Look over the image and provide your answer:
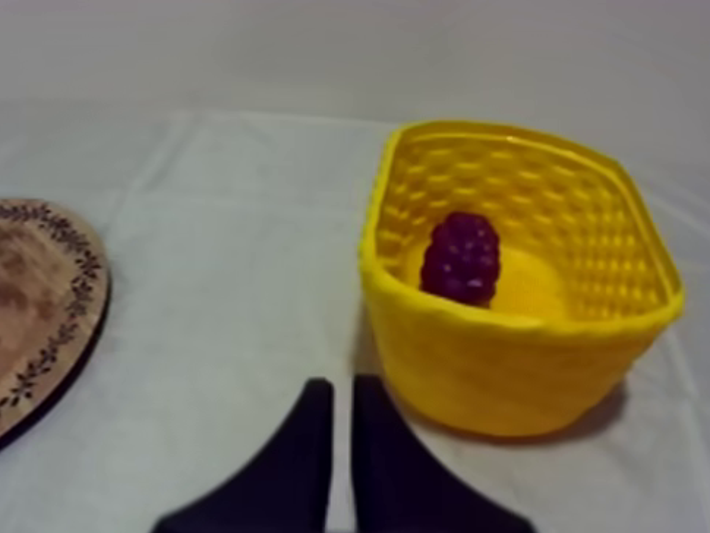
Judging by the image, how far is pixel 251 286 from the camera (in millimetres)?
420

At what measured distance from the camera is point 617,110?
60.8cm

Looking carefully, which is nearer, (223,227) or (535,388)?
(535,388)

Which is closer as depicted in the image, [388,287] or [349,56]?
[388,287]

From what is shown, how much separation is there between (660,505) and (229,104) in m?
0.596

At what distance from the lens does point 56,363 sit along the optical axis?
0.331m

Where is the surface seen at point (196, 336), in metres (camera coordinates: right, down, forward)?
(-0.108, 0.047, 0.377)

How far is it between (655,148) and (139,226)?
59.3 cm

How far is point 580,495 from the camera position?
0.293 metres

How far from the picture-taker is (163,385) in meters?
0.342

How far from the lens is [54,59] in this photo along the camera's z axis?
0.613 metres

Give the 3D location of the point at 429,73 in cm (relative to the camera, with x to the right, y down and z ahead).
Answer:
(8.3, -21.5, 60.7)

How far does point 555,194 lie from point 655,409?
187 mm

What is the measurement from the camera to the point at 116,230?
18.27 inches

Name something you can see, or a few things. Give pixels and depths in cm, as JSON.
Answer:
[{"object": "yellow basket", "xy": [517, 362], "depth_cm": 26.5}, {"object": "wooden board", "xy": [2, 355], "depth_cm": 33.4}, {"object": "desk", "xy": [224, 281], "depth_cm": 42.2}]

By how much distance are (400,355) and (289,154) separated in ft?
1.090

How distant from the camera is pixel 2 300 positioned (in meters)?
0.372

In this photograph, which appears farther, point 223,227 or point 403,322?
point 223,227
